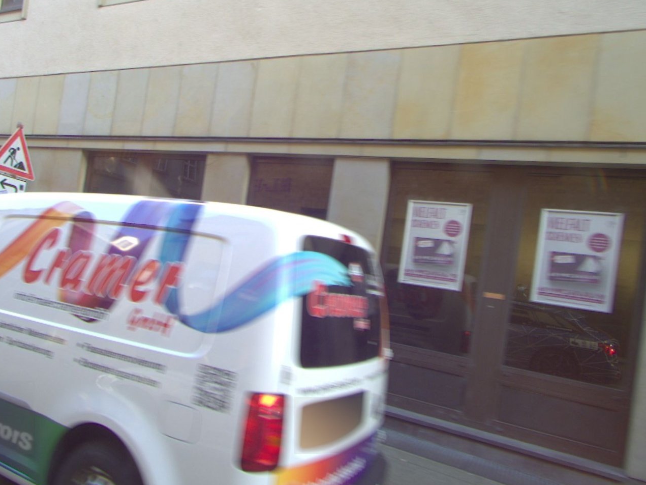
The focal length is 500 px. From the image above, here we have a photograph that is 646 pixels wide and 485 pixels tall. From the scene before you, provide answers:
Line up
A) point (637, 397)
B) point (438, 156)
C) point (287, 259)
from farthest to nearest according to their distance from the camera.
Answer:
point (438, 156), point (637, 397), point (287, 259)

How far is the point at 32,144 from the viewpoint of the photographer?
7.78m

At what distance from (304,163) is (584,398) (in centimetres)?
367

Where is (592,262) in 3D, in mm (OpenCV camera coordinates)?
(2459, 183, 4942)

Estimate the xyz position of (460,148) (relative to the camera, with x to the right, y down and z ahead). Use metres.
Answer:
(1.35, -0.90, 5.26)

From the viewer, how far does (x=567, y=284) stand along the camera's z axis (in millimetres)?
4961

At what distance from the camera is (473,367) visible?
517 centimetres

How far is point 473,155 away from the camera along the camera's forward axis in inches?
205

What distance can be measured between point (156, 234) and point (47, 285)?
2.31 ft

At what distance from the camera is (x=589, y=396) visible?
189 inches

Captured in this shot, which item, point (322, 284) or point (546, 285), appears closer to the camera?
point (322, 284)

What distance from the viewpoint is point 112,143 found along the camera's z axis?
715cm

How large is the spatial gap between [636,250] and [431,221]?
1783mm

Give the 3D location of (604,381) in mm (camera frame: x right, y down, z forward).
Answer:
(2481, 1194, 4747)

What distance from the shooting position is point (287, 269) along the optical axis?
7.05 feet

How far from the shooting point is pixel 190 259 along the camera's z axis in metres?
2.28

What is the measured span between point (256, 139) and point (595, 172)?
358cm

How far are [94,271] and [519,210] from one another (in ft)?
13.5

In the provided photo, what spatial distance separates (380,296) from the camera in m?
2.82

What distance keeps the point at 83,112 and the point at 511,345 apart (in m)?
6.69

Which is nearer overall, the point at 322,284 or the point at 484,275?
the point at 322,284

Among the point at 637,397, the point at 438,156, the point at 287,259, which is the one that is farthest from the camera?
the point at 438,156
